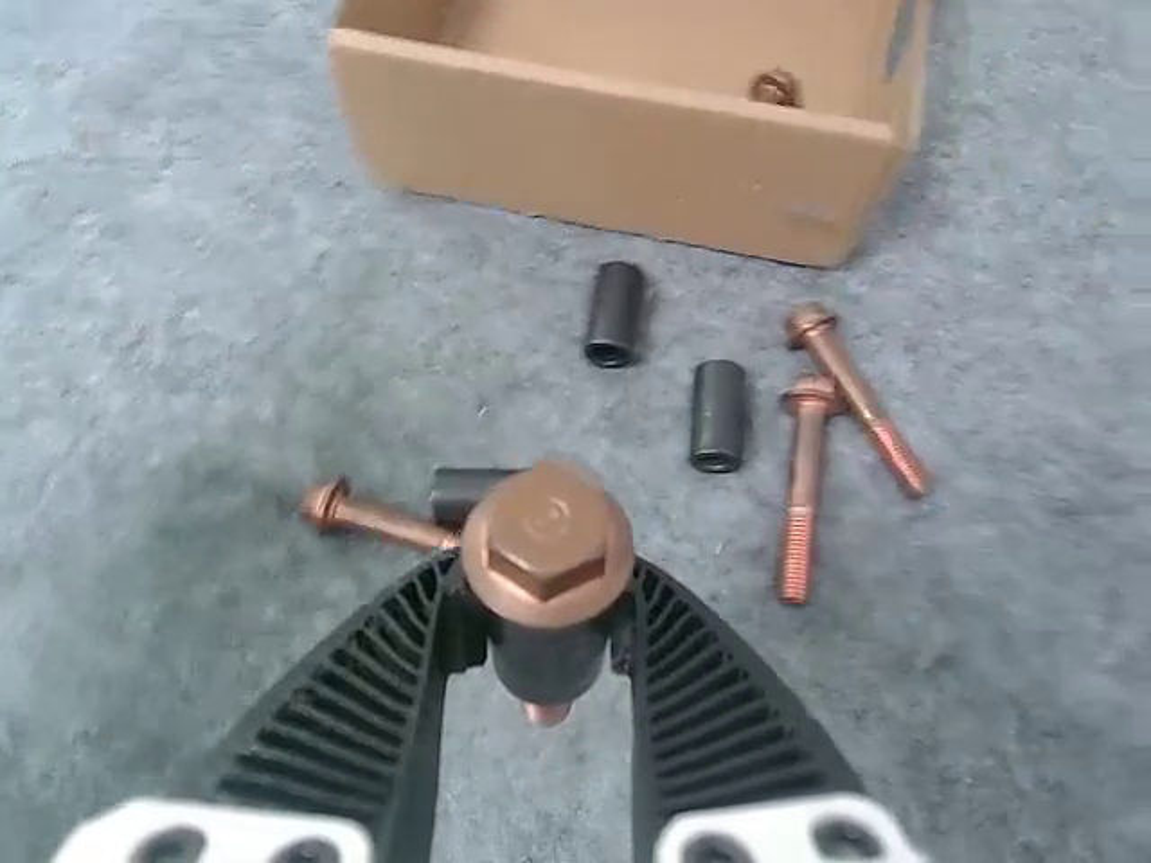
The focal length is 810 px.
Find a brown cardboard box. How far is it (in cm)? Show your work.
Pixel: (612, 151)
Edge pixels: (351, 133), (919, 133)
Span in pixels = 919 - 351 = 568 px
Real span ≈ 19.5 cm
Depth = focal length * real span / span in pixels = 810 * 19.5 / 568 = 27.8 cm
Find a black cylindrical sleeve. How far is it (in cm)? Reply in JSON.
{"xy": [536, 664], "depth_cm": 12.0}
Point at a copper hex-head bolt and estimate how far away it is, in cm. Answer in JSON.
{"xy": [544, 533], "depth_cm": 11.1}
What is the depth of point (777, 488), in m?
0.27
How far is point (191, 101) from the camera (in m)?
0.34
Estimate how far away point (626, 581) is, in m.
0.11
